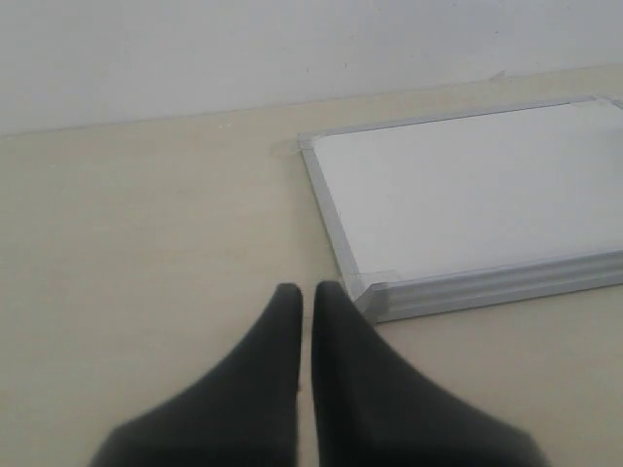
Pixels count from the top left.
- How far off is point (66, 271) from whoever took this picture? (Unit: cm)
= 40.8
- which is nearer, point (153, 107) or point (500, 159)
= point (500, 159)
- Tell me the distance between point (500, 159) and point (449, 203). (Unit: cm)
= 10.4
